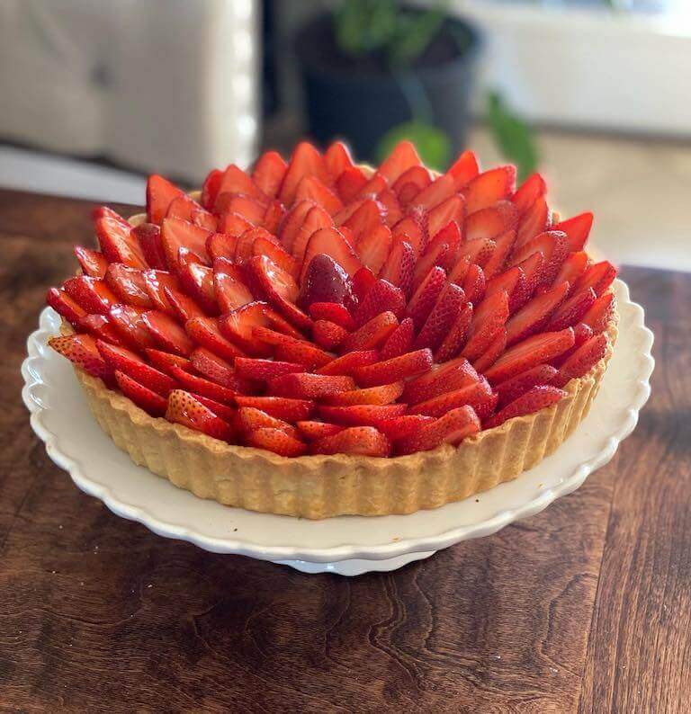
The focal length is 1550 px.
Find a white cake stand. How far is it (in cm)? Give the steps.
Position in the image: (332, 532)
Edges: (53, 460), (611, 456)
Size in pixels = sqrt((611 - 53)^2 + (460 - 456)^2) = 558 px
Real size: about 26.1 cm
Depth = focal length * real size / size in pixels = 1550 * 26.1 / 558 = 72.5 cm
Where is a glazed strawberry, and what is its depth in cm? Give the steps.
Position in the image: (442, 432)
Edges: (396, 450), (477, 416)
Size in pixels = sqrt((477 - 396)^2 + (450 - 416)^2) = 88 px
Real size: about 4.0 cm
Depth = focal length * real size / size in pixels = 1550 * 4.0 / 88 = 70.5 cm
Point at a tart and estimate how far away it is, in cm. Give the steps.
Position in the image: (339, 330)
Edges: (51, 339), (614, 325)
Size in pixels = sqrt((614 - 51)^2 + (339 - 325)^2) = 563 px
Real size: about 26.8 cm
Depth = focal length * real size / size in pixels = 1550 * 26.8 / 563 = 73.8 cm
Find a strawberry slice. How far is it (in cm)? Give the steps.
Position in the image: (530, 354)
Edges: (485, 376), (572, 333)
Size in pixels = sqrt((572 - 485)^2 + (376 - 333)^2) = 97 px
Real size: about 4.5 cm
Depth = focal length * real size / size in pixels = 1550 * 4.5 / 97 = 71.9 cm
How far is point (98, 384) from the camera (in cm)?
73.8
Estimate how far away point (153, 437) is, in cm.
71.8
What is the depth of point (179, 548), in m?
0.777
